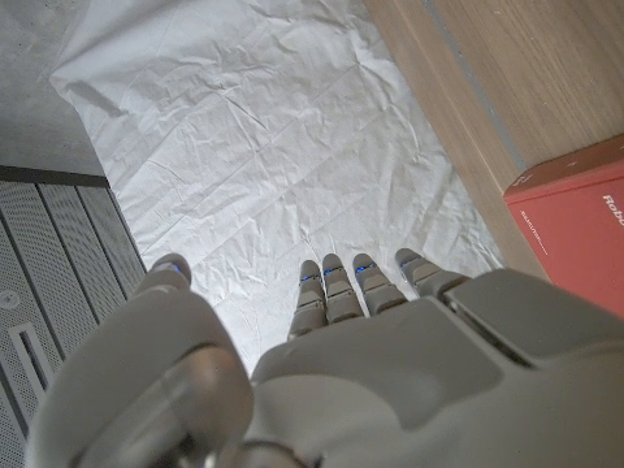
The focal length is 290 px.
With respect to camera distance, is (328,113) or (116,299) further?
(116,299)

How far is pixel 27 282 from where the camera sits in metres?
1.109

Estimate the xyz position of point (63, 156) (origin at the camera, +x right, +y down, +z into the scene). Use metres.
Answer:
(-1.336, -0.381, 1.429)

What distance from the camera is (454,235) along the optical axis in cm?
63.3

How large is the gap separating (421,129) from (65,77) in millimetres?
1089

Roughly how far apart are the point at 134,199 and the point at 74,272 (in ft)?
2.775

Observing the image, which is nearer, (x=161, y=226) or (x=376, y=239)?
(x=376, y=239)

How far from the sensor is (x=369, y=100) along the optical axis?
659mm

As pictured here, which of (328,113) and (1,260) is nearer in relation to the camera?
(328,113)

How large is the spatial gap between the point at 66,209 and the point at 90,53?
95.1 centimetres

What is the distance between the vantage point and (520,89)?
29.8 cm

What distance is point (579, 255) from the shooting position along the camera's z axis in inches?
10.30

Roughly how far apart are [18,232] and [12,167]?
1.105 ft

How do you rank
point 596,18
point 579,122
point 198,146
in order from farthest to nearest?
point 198,146 > point 579,122 > point 596,18

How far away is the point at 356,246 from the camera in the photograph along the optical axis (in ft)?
2.217

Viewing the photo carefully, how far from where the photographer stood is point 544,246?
314mm

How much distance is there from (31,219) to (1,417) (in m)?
0.803

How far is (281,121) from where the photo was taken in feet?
2.313

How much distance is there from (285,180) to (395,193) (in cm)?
25.6

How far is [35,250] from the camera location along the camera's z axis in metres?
1.197

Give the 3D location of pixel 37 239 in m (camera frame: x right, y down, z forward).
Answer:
(-1.292, 0.025, 1.223)

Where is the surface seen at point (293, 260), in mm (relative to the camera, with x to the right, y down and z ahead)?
(-50, 62, 712)

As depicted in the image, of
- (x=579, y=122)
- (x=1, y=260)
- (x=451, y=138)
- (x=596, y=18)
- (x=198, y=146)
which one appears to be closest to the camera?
(x=596, y=18)
